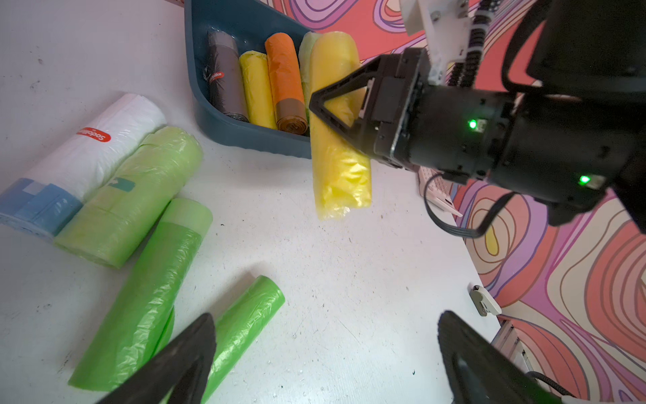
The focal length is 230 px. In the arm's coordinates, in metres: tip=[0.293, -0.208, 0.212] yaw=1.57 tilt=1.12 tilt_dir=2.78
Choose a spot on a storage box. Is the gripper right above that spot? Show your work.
Storage box: pixel (245, 136)
Where the gripper would land: (212, 335)
Offset right in the image: about -0.021 m (measured parallel to the ground, though from here the point appears right of the landing spot)
Offset up in the image: about 0.204 m
Image right, in the arm's axes = (cos(yaw), sin(yaw)) = (cos(1.57), sin(1.57)) = (0.001, 1.000)
Image up, in the arm's axes = (-sin(yaw), cos(yaw)) = (-1.000, 0.001)
Move = offset right * image right + offset up * image up = -0.021 * (0.001, 1.000) + 0.204 * (-1.000, 0.001) = (-0.204, -0.021) m
Goal = tip + move = (0.293, -0.208) + (-0.204, -0.021) = (0.089, -0.229) m
Length of the move = sqrt((-0.204)^2 + (-0.021)^2) = 0.205 m
Lined up (within 0.02 m)? 0.205 >= 0.02, so no
